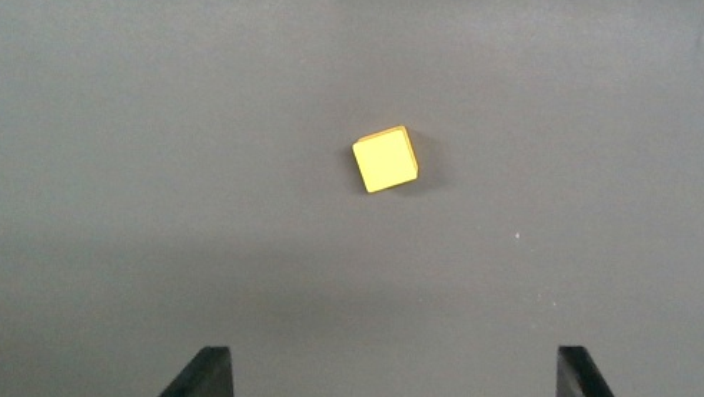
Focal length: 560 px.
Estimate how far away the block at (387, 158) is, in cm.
53.0
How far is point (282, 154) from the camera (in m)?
0.580
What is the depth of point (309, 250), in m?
0.595
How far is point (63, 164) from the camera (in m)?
0.584
